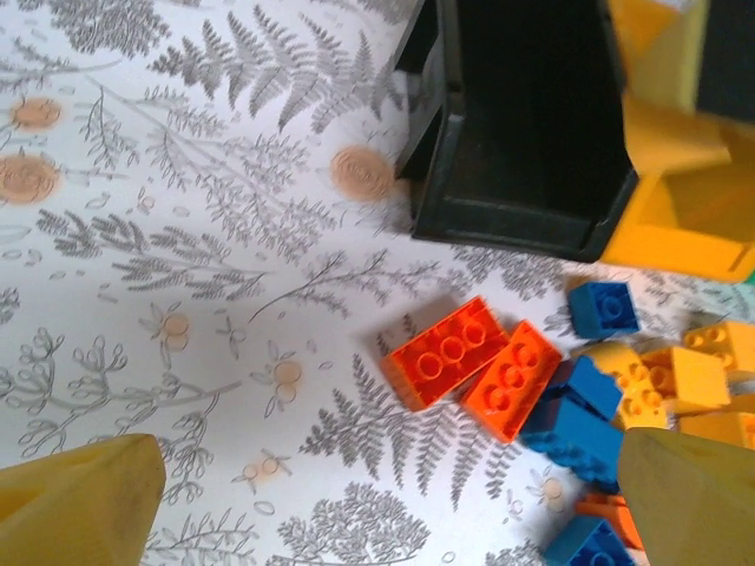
Do I correct left or right to get aligned with the loose legos @ (496, 372)?
Right, as far as I can tell.

How far forward must the end effector still travel before its fingertips draw even with the loose legos @ (496, 372)?
Approximately 137 mm.

